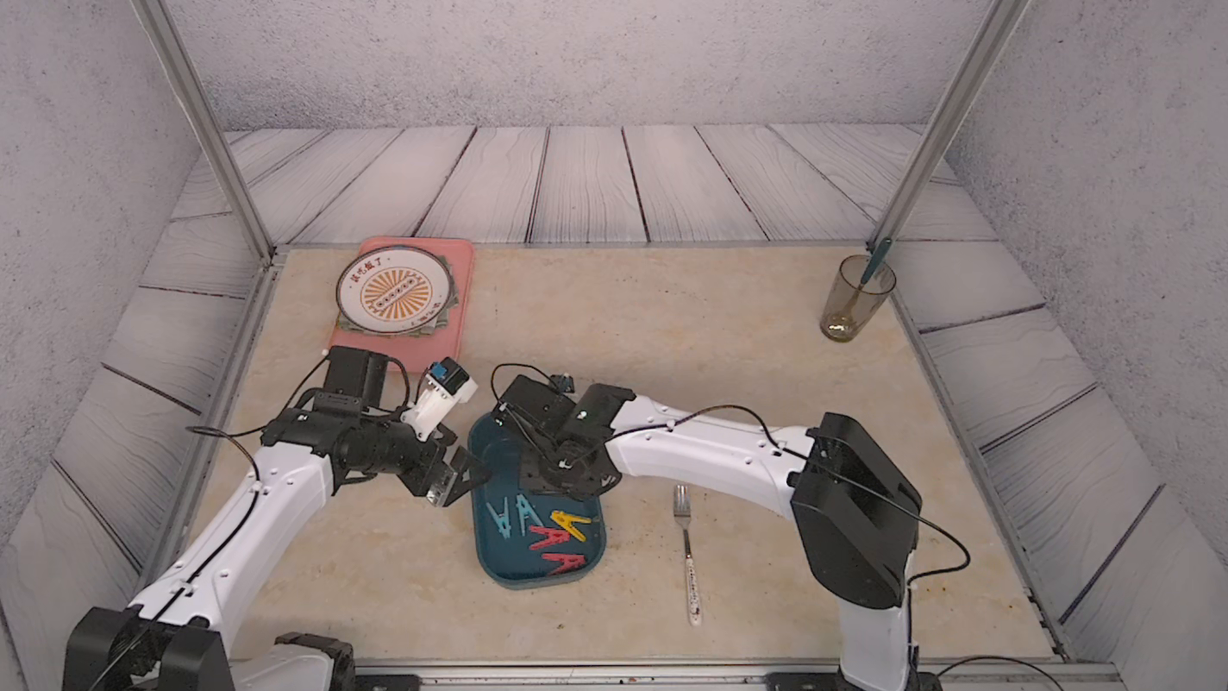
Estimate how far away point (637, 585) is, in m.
0.844
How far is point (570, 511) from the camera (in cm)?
89.4
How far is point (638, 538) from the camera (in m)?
0.881
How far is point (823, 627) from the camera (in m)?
0.809
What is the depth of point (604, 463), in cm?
61.7
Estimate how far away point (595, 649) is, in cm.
79.5
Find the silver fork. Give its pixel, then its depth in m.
(683, 512), 0.905 m
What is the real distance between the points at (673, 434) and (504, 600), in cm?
40.5
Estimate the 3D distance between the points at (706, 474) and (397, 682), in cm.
48.4
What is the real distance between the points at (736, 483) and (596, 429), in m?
0.139
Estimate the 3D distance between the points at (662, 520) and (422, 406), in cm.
39.2
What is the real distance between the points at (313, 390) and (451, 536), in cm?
33.7
